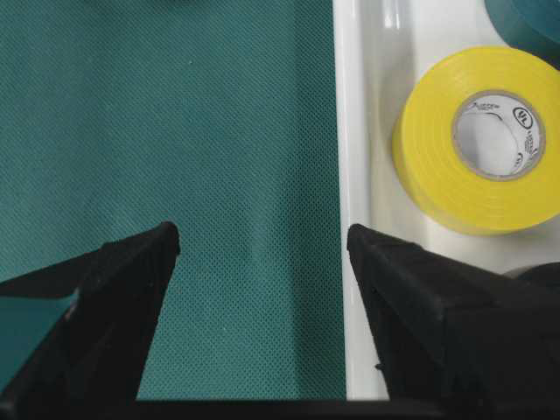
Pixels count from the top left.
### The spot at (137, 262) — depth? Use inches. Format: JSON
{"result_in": 5}

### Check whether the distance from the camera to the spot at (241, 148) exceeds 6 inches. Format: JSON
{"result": true}

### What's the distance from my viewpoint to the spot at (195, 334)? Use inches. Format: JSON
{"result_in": 9}

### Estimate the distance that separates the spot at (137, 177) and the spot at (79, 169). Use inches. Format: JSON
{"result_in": 1}

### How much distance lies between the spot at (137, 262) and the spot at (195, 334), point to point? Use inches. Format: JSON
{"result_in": 4}

